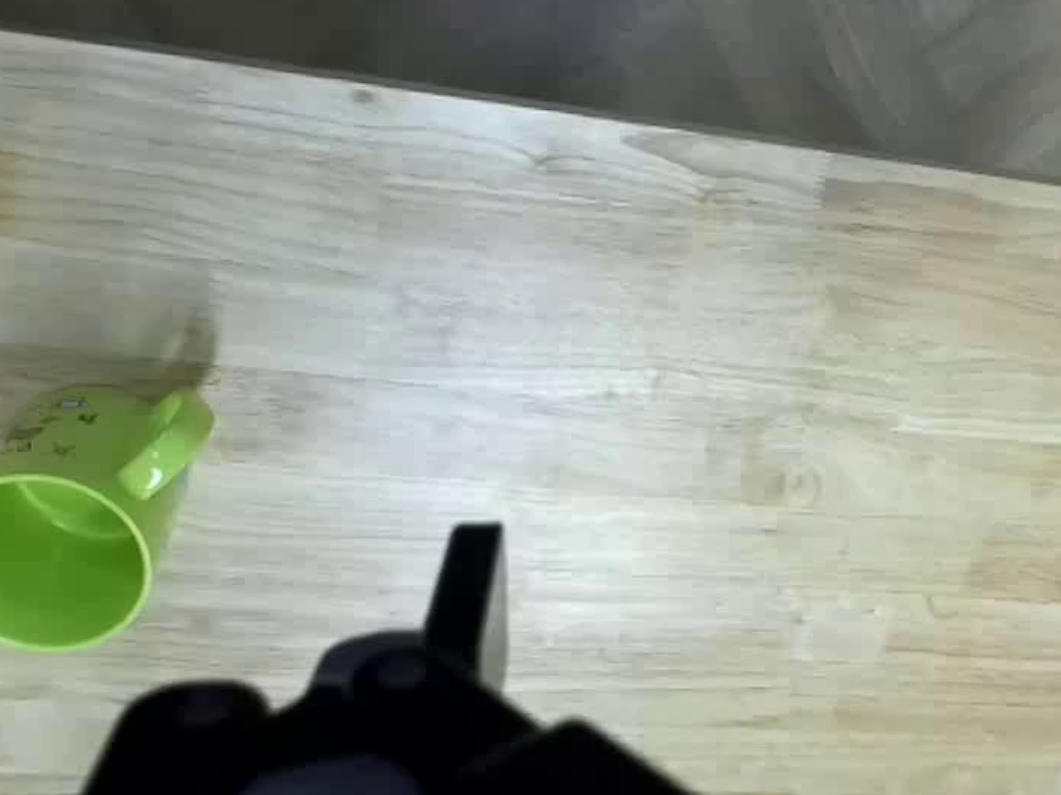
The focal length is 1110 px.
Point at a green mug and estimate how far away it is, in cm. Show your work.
Location: (47, 535)
Endpoints: (8, 643), (107, 388)
Apparent size = √((107 − 8)² + (643 − 388)²) = 274 px
True size ≈ 12.1 cm
Distance = focal length × true size ÷ apparent size = 1110 × 12.1 ÷ 274 = 49.0 cm
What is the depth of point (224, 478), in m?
0.55
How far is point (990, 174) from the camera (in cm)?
54.3
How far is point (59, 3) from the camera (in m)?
1.06
